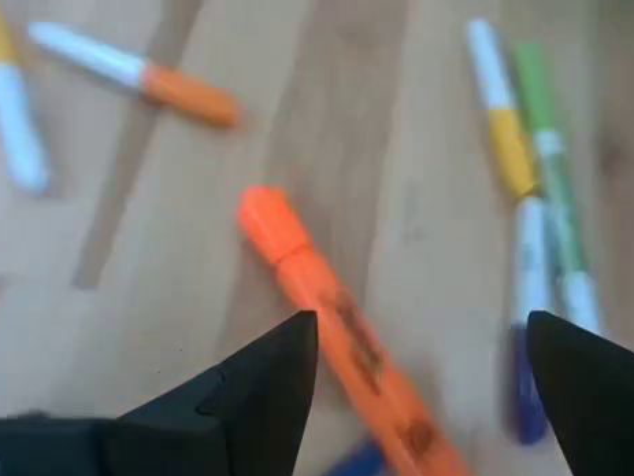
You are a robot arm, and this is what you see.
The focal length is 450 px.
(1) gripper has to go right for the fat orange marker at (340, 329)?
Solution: No
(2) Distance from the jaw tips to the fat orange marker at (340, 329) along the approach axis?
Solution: Estimated 2.4 centimeters.
